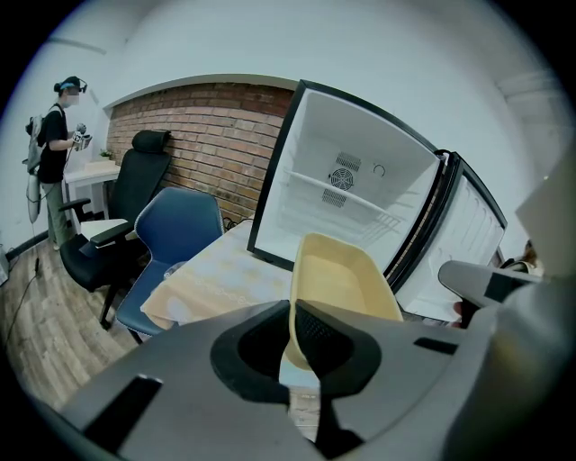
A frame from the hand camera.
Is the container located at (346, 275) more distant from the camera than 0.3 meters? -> no
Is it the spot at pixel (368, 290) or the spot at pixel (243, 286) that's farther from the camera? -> the spot at pixel (243, 286)
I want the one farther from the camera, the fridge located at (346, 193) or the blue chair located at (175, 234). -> the blue chair
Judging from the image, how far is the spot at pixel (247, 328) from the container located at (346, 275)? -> 0.161 meters
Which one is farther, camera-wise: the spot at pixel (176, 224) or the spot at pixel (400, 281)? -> the spot at pixel (176, 224)
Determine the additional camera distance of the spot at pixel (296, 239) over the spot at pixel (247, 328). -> 0.441 meters
